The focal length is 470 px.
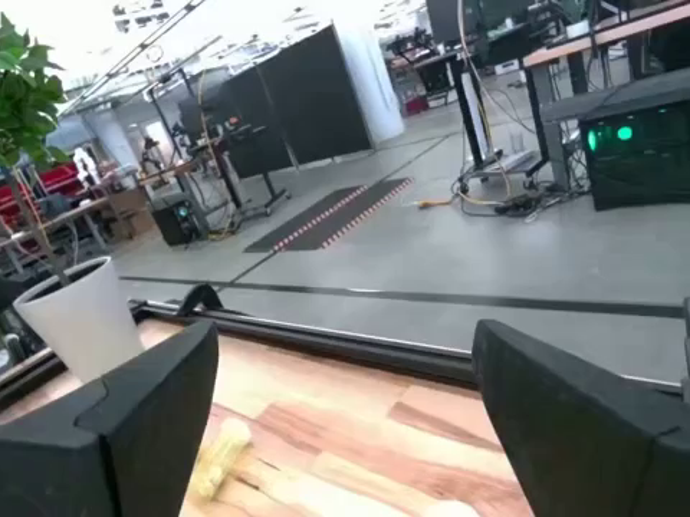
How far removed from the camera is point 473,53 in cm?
315.2

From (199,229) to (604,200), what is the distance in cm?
413.2

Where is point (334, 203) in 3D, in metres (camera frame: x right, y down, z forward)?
(-0.123, -0.562, 4.769)

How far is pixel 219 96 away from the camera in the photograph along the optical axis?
17.847 ft

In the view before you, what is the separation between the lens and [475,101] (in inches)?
132.31

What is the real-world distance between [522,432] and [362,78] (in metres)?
5.78

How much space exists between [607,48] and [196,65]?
4.48 metres

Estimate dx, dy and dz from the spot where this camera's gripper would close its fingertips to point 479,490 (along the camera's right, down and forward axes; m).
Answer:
(0.078, 0.117, 0.171)

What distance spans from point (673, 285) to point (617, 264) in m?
0.27

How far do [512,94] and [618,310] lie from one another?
2.70 meters

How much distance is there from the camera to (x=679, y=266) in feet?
6.39

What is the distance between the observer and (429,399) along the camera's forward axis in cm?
36.5

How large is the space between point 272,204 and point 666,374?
4505mm

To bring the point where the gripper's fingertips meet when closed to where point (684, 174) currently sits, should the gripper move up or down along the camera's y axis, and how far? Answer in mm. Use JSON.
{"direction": "up", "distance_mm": 423}

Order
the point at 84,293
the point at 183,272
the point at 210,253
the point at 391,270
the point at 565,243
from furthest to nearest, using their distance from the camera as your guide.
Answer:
1. the point at 210,253
2. the point at 183,272
3. the point at 391,270
4. the point at 565,243
5. the point at 84,293

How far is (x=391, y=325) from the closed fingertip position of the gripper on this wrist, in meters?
2.15

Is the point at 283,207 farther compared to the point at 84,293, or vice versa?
the point at 283,207

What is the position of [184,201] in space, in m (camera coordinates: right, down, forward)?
(-1.881, -0.666, 5.321)

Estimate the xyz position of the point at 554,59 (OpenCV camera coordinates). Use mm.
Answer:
(1124, -1080, 2633)

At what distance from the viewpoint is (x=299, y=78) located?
5.39 m

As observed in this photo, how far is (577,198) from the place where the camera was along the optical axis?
9.572ft

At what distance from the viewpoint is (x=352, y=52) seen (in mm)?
5359

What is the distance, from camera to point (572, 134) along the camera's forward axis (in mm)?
2821

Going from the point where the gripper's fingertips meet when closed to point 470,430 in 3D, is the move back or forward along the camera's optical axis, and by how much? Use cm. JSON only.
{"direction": "forward", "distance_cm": 21.7}

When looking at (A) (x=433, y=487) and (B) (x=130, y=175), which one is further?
(B) (x=130, y=175)

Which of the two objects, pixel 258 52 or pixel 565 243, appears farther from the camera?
pixel 258 52

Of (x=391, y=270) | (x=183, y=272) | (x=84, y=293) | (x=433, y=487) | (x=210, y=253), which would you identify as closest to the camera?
(x=433, y=487)
